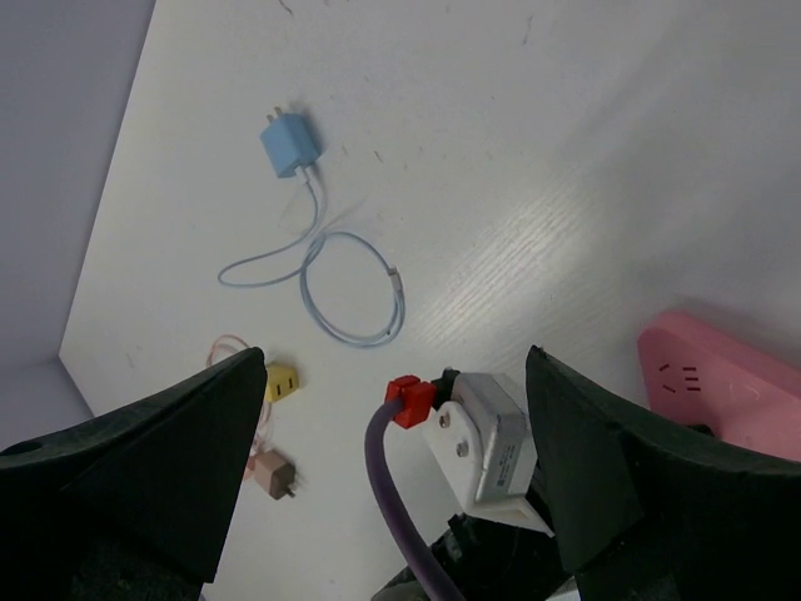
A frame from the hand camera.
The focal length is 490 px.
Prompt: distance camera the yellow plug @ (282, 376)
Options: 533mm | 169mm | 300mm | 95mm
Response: 533mm

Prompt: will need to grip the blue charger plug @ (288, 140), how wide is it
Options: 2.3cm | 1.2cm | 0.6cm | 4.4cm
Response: 4.4cm

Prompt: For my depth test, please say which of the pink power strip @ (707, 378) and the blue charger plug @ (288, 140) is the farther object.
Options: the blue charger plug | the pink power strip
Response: the blue charger plug

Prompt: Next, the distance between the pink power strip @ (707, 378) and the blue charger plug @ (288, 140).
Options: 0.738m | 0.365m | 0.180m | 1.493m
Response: 0.365m

